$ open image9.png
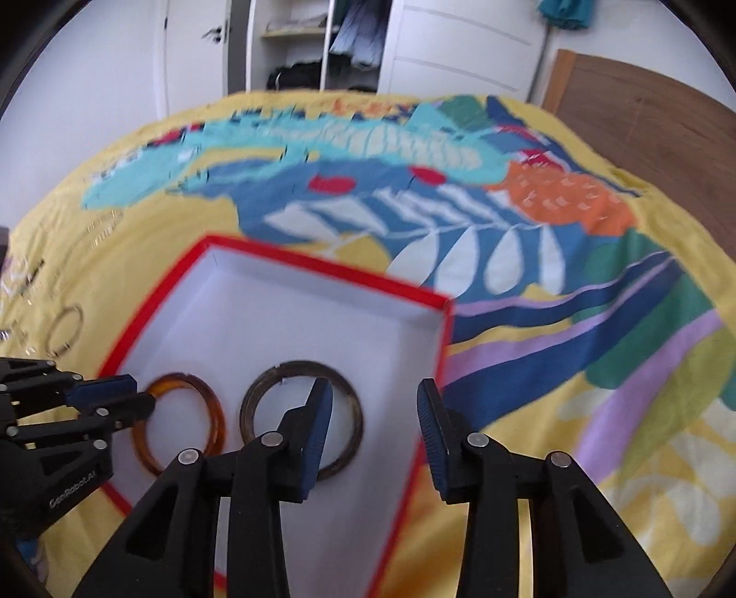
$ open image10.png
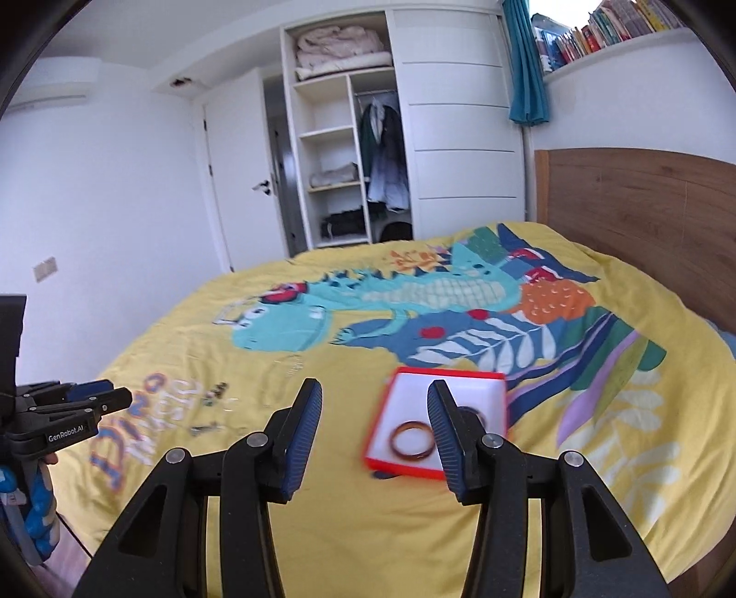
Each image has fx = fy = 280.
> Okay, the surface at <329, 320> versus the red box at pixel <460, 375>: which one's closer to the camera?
The red box at pixel <460, 375>.
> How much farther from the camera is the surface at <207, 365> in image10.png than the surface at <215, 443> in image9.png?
0.525 meters.
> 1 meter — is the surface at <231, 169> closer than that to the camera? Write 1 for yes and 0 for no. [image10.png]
0
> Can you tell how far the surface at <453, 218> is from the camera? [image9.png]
0.304 meters.
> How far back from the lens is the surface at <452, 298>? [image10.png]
0.805 meters.
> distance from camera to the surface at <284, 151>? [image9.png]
0.392 meters.
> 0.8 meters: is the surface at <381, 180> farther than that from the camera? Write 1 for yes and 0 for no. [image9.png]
0
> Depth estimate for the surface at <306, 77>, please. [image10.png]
1.319 meters.
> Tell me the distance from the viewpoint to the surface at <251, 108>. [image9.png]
0.599 meters.
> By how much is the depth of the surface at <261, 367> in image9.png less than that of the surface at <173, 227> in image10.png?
1.623 meters.
